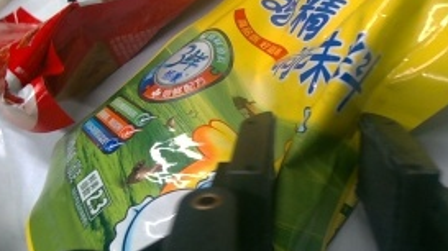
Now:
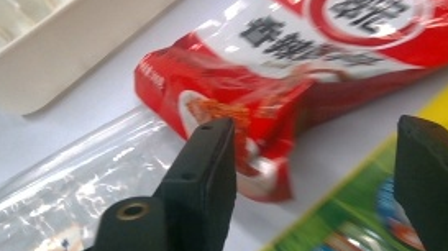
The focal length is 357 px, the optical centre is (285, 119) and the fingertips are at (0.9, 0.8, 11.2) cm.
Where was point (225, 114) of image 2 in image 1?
out of view
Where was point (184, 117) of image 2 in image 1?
out of view
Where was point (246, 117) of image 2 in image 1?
[8, 51]
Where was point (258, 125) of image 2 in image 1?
[16, 55]
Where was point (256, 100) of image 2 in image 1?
[23, 37]
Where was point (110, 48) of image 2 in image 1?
out of view
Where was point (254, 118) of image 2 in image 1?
[14, 50]
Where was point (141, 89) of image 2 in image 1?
out of view
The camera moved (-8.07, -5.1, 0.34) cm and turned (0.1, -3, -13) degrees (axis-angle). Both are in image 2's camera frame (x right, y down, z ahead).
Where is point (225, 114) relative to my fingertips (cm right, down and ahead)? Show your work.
Match in image 1: out of view, so can't triangulate
Depth ≈ 15.7 cm
Right of the camera = (x − centre x) × depth ÷ focal length = (225 − 285) × 15.7 ÷ 357 = -2.6 cm
Down from the camera = (y − centre y) × depth ÷ focal length = (114 − 119) × 15.7 ÷ 357 = -0.2 cm
Offset = (right, down, depth) − fingertips = (-2.6, -0.2, 15.7) − (0.9, 0.8, 11.2) = (-3.5, -1.0, 4.5) cm
Between the fingers? no
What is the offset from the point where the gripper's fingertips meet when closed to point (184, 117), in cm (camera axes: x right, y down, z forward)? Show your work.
Match in image 1: out of view, so can't triangulate
Depth ≈ 18.0 cm
Right of the camera = (x − centre x) × depth ÷ focal length = (184 − 285) × 18.0 ÷ 357 = -5.1 cm
Down from the camera = (y − centre y) × depth ÷ focal length = (117 − 119) × 18.0 ÷ 357 = -0.1 cm
Offset = (right, down, depth) − fingertips = (-5.1, -0.1, 18.0) − (0.9, 0.8, 11.2) = (-6.0, -0.9, 6.8) cm
Between the fingers? no
